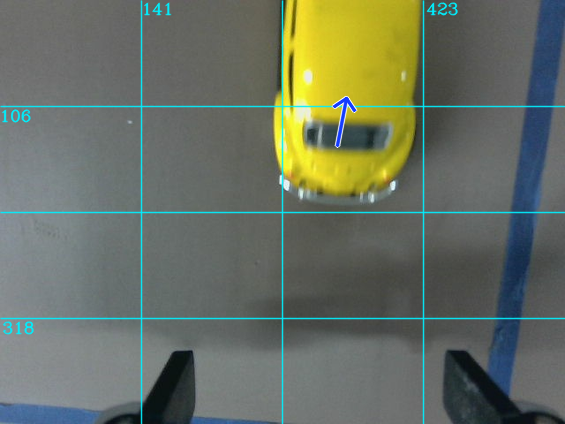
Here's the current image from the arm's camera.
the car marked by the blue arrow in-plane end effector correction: Right 0.2 inches; up 3.7 inches
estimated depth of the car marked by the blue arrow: 4.6 inches
